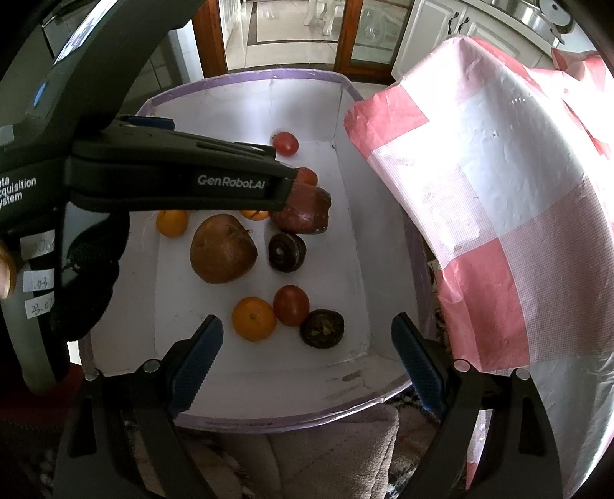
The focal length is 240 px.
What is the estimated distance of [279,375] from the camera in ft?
0.663

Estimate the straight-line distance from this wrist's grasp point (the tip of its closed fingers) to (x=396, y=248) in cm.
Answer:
9.2

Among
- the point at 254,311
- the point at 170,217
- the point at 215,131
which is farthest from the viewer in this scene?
the point at 215,131

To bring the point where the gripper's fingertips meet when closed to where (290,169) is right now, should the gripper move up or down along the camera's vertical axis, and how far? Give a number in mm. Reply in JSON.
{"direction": "up", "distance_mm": 70}

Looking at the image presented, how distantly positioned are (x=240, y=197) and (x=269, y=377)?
0.584 ft

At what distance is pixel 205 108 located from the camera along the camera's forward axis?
231 mm

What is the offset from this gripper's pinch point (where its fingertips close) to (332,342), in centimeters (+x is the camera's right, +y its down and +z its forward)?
(2.2, 4.6, 8.3)

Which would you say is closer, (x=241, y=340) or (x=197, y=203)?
(x=197, y=203)

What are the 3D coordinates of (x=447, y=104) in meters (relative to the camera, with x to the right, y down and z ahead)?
(0.060, -0.064, 0.073)

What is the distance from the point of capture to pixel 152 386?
0.180ft

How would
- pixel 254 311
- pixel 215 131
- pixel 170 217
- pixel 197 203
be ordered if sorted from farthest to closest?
pixel 215 131 → pixel 170 217 → pixel 254 311 → pixel 197 203

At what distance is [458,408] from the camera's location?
47 millimetres

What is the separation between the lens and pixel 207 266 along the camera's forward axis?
0.192 meters

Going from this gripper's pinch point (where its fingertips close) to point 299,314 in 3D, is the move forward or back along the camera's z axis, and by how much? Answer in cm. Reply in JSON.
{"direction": "forward", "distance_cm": 8.4}

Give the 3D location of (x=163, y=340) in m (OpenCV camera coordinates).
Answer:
(-0.159, 0.093, 0.212)

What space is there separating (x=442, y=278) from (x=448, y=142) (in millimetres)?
57

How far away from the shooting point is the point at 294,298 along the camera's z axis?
0.703 feet

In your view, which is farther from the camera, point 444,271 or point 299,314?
point 299,314

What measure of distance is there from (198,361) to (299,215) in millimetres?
161

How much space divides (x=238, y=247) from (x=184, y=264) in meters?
0.095

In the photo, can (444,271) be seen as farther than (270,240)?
No

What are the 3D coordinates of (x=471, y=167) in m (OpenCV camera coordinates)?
(0.066, -0.036, 0.074)

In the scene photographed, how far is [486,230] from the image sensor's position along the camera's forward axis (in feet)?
0.243

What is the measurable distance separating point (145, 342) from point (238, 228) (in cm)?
16.1

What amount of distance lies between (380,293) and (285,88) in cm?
25.1

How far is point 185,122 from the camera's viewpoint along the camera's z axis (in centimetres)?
24.0

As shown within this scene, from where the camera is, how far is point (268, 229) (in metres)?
0.262
